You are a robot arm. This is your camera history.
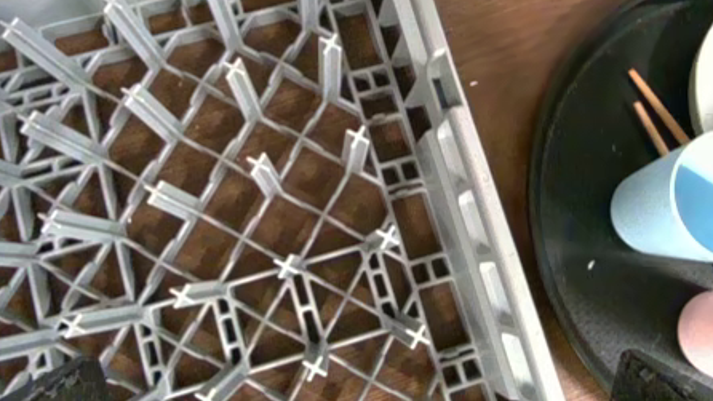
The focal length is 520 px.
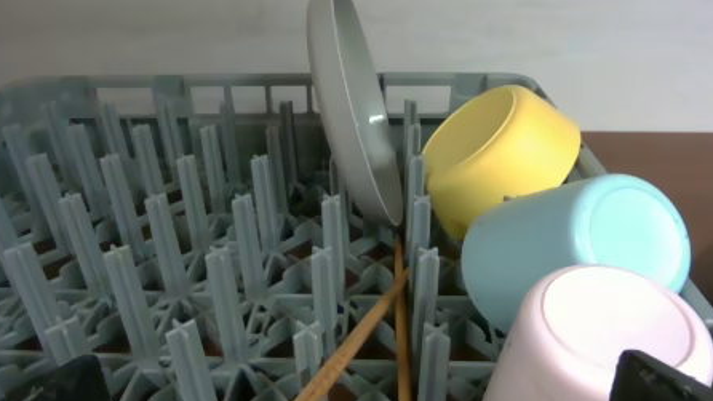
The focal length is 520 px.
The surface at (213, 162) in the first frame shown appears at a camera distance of 13.9 inches.
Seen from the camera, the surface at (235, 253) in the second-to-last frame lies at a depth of 13.4 inches.
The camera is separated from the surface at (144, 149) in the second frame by 17.4 inches.
